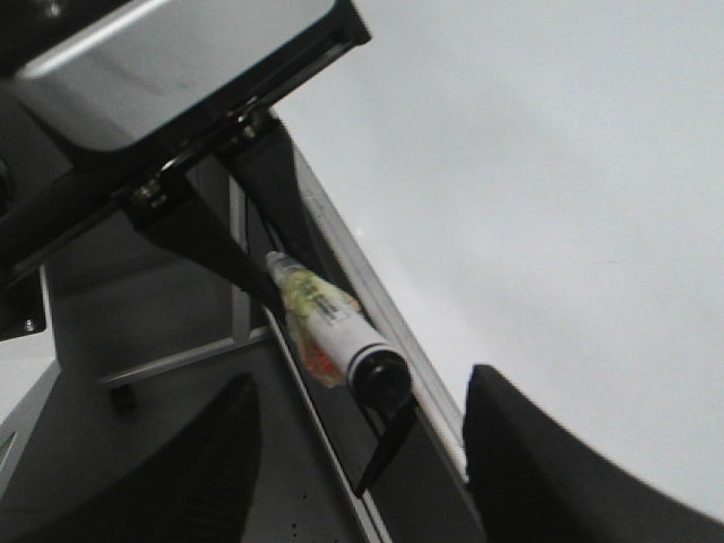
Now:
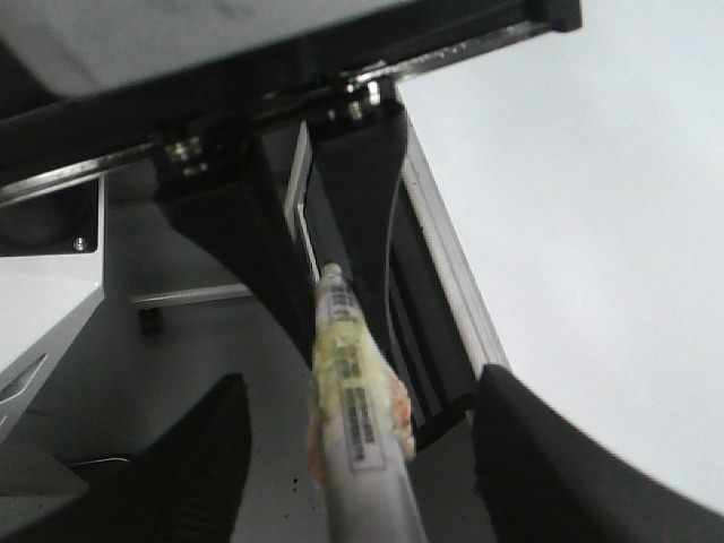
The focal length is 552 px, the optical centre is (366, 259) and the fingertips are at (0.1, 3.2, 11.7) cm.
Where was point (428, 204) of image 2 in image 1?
[334, 230]
